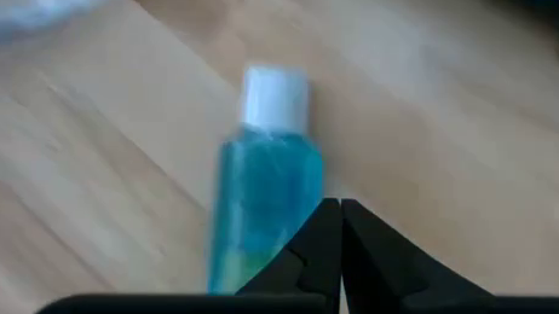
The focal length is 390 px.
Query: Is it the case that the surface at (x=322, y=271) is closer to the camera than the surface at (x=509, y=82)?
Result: Yep
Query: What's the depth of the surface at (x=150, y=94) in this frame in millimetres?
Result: Around 158 mm
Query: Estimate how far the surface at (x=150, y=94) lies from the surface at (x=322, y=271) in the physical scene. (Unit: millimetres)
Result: Around 117 mm
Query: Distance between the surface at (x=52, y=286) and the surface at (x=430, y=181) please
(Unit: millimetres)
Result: Around 163 mm
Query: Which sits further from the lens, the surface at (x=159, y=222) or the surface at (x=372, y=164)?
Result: The surface at (x=159, y=222)
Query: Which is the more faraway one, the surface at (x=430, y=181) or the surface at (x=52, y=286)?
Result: The surface at (x=52, y=286)
